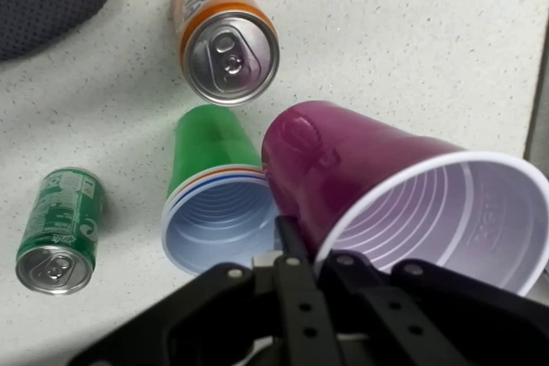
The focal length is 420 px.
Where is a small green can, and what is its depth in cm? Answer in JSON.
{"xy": [56, 250], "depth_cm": 30.4}
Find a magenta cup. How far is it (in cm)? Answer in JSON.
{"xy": [469, 228], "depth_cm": 17.8}
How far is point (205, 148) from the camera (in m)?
0.282
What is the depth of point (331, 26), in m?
0.325
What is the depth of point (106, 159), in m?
0.380
